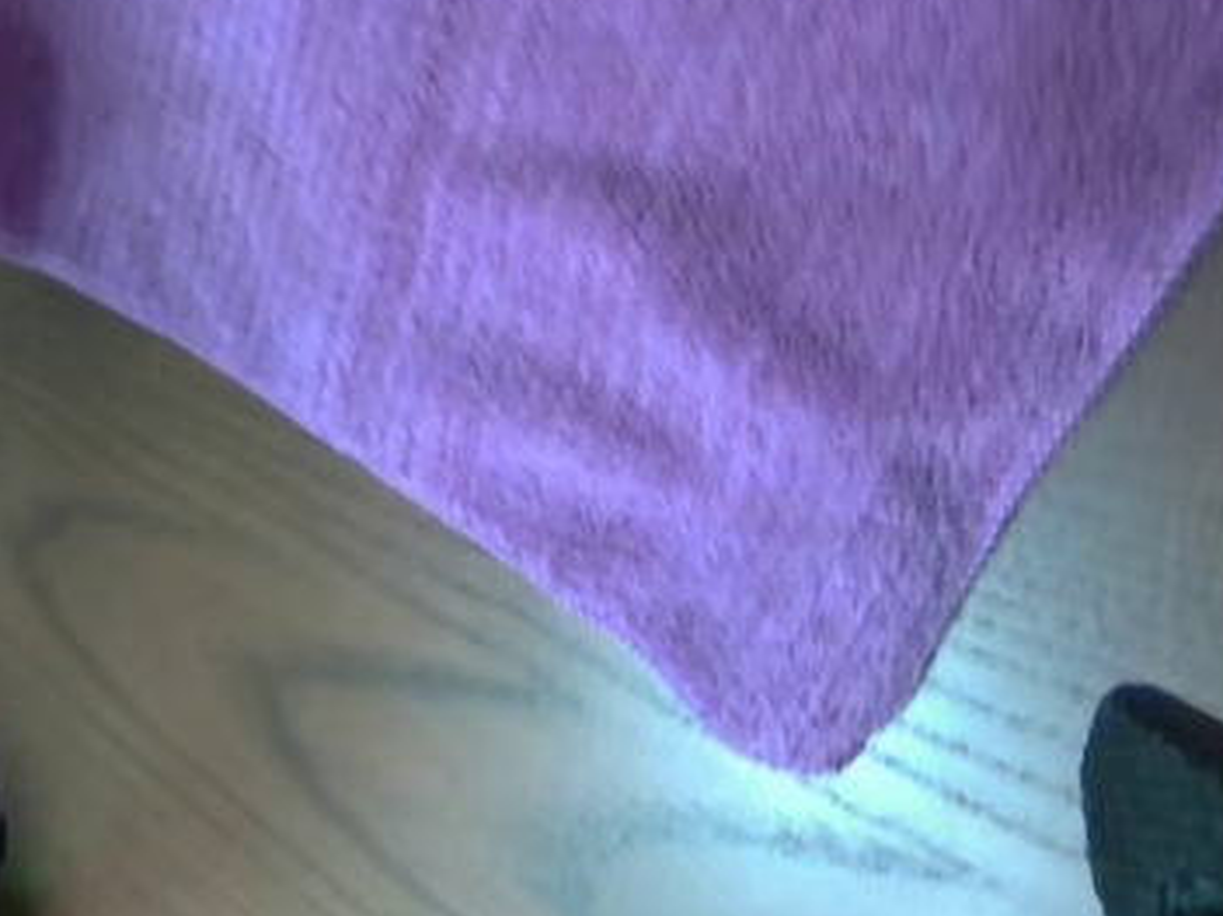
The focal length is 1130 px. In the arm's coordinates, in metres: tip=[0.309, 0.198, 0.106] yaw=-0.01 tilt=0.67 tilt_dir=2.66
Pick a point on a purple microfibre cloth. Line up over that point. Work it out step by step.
Purple microfibre cloth: pixel (642, 106)
Spot straight below the gripper: (910, 509)
Offset right in the image ≈ -0.052 m
Offset up in the image ≈ 0.068 m
Image right, in the arm's axes = (cos(yaw), sin(yaw)) = (cos(-0.01), sin(-0.01)) = (1.000, -0.010)
Image up, in the arm's axes = (-sin(yaw), cos(yaw)) = (0.010, 1.000)
Move = offset right · image right + offset up · image up = -0.052 · (1.000, -0.010) + 0.068 · (0.010, 1.000) = (-0.051, 0.069) m
New position = tip + move = (0.309, 0.198) + (-0.051, 0.069) = (0.258, 0.267) m
Length of the move = √((-0.051)² + 0.069²) = 0.086 m
Lined up to begin with (within 0.02 m)? 0.086 ≥ 0.02, so no
